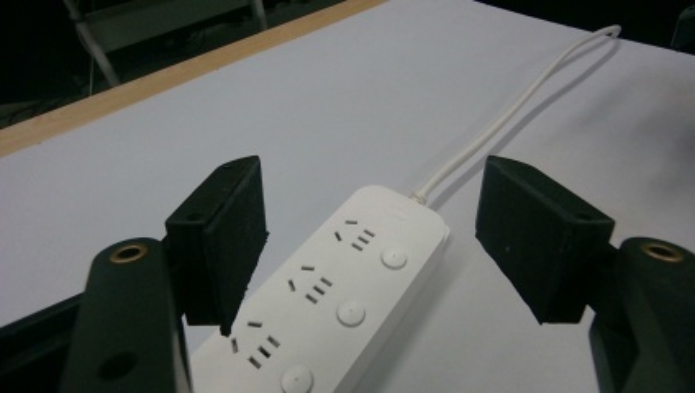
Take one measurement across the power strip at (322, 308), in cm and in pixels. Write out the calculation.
Real span ≈ 7.0 cm
Edge pixels: (280, 267), (372, 356)
Span in pixels = √((372 − 280)² + (356 − 267)²) = 128 px
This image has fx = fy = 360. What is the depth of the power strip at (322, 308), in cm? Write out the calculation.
Depth = focal length × real span ÷ span in pixels = 360 × 7.0 ÷ 128 = 19.7 cm
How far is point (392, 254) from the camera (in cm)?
20.8
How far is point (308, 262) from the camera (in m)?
0.21
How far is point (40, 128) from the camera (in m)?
0.39
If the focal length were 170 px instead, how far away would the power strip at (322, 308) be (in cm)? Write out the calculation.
Depth = focal length × real span ÷ span in pixels = 170 × 7.0 ÷ 128 = 9.3 cm
